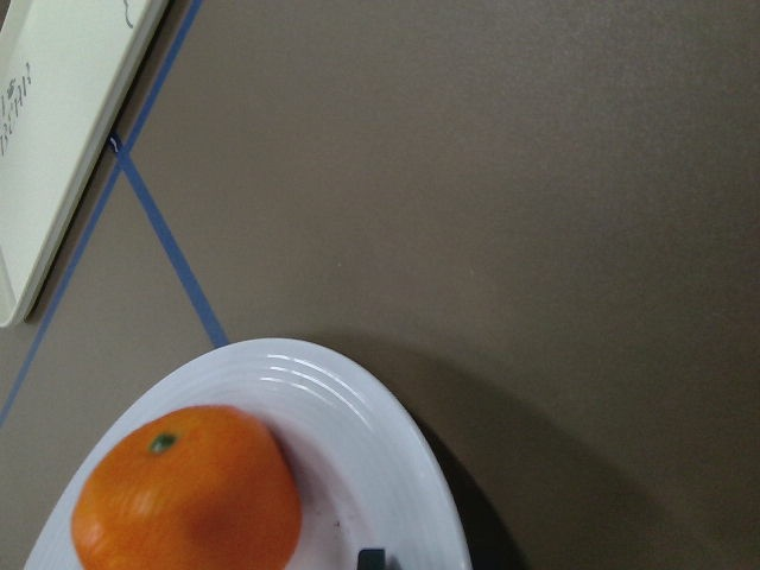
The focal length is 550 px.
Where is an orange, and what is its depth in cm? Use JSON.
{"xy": [194, 492], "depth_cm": 16.0}
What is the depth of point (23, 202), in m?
0.452
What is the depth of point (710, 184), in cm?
13.9
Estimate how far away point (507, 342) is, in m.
0.169
